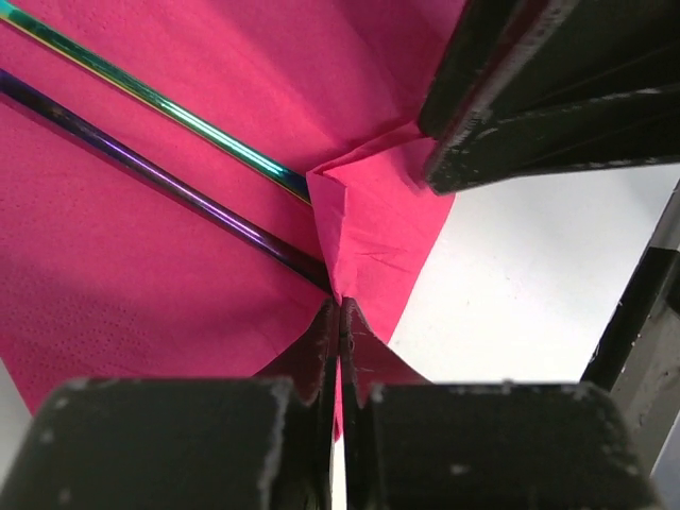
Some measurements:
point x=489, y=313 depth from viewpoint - 21.6 centimeters
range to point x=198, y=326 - 13.9 centimeters
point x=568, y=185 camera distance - 23.0 centimeters
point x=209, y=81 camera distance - 12.8 centimeters
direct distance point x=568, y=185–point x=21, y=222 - 24.6 centimeters
